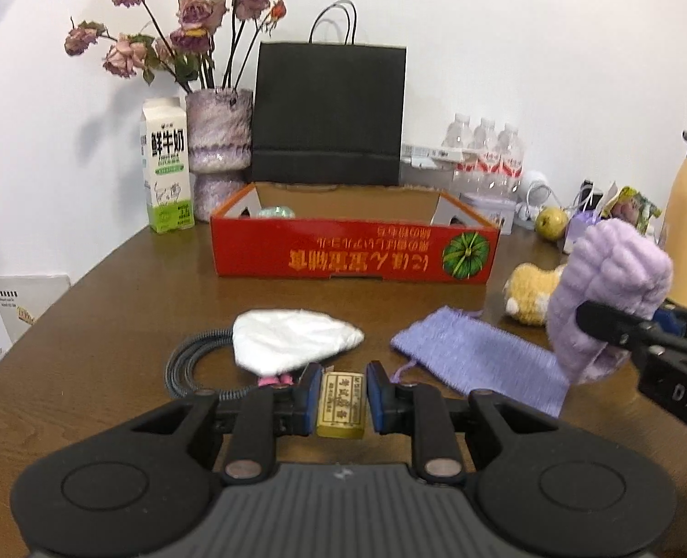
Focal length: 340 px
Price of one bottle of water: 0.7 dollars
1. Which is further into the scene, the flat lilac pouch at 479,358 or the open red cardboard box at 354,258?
open red cardboard box
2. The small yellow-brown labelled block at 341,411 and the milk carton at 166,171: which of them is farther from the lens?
milk carton
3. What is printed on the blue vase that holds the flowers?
The vase isn't blue; it's a mottled pinkish-grey.
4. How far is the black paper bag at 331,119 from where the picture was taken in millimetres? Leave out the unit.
537
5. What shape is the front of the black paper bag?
The front of the bag is rectangular.
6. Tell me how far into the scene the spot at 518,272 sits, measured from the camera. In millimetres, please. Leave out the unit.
311
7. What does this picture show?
A black gripper holds a small yellowish block with dark characters over a brown table, where a red box, a paper bag, a vase of flowers, a carton, bottles and pieces of cloth are laid out.
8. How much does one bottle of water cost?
One bottle of water costs 0.7 dollars.
